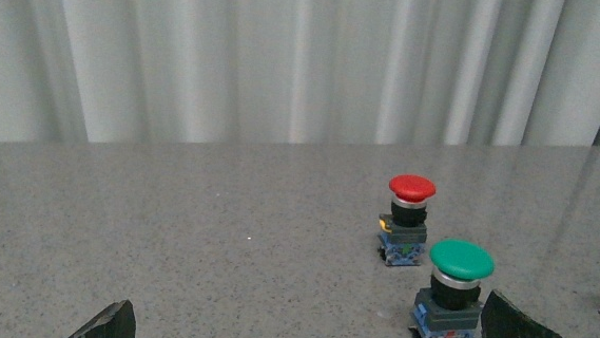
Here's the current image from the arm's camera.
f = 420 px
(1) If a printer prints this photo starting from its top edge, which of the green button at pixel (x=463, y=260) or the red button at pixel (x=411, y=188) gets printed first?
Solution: the red button
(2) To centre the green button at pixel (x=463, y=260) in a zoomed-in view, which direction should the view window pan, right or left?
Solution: right
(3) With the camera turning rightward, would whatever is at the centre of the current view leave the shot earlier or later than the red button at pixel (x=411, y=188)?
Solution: earlier
